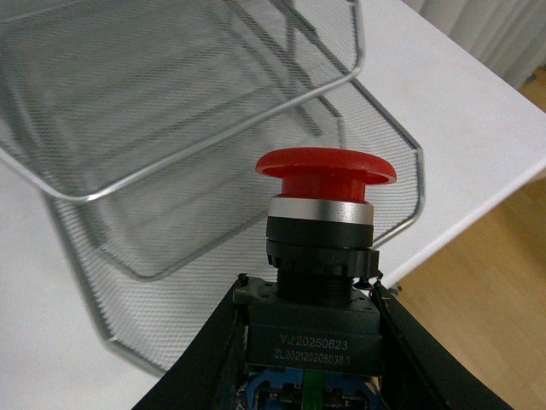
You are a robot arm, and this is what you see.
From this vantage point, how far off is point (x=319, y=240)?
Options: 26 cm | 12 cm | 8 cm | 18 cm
8 cm
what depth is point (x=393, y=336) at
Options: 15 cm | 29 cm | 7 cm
7 cm
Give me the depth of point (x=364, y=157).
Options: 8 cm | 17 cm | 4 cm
8 cm
